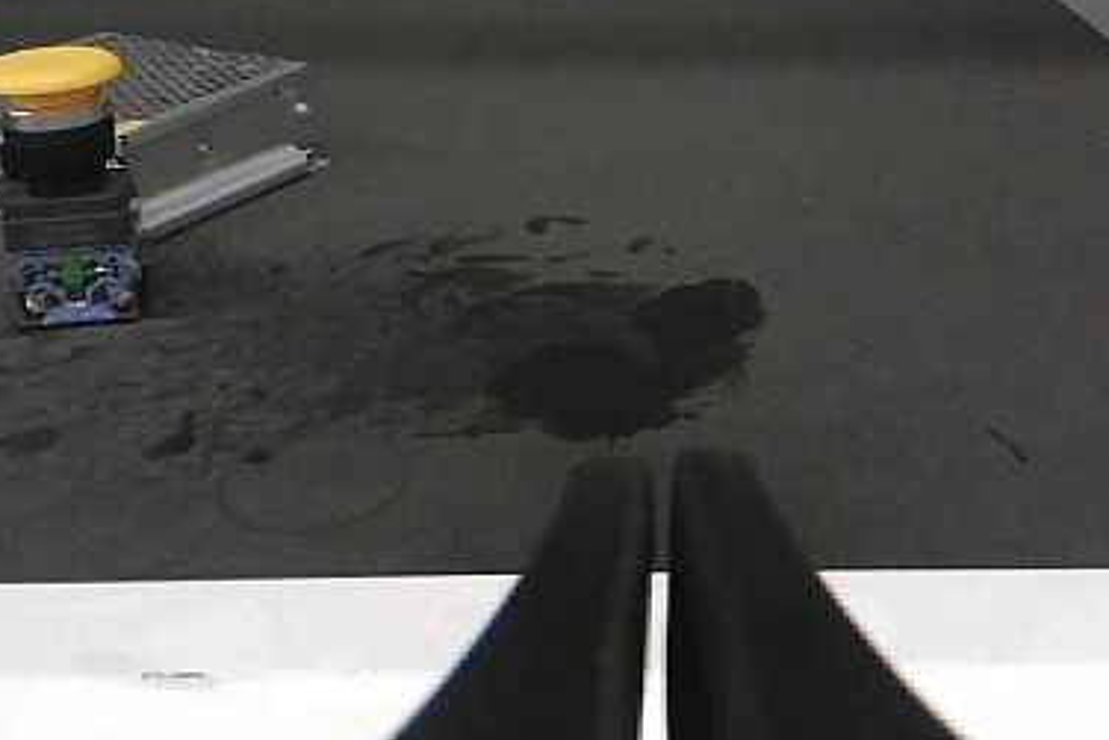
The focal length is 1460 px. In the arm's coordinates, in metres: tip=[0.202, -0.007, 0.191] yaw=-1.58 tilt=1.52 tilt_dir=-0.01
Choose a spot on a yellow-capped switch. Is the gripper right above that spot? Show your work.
Yellow-capped switch: pixel (57, 172)
Where the gripper would land: below the image
Offset right in the image ≈ -0.168 m
Offset up in the image ≈ 0.283 m
Image right, in the arm's axes = (cos(yaw), sin(yaw)) = (cos(-1.58), sin(-1.58)) = (-0.009, -1.000)
Image up, in the arm's axes = (-sin(yaw), cos(yaw)) = (1.000, -0.009)
Move = offset right * image right + offset up * image up = -0.168 * (-0.009, -1.000) + 0.283 * (1.000, -0.009) = (0.285, 0.165) m
Target = tip + move = (0.202, -0.007) + (0.285, 0.165) = (0.487, 0.158) m
Length of the move = sqrt(0.285^2 + 0.165^2) = 0.329 m
Lined up (within 0.02 m)? 0.329 >= 0.02, so no
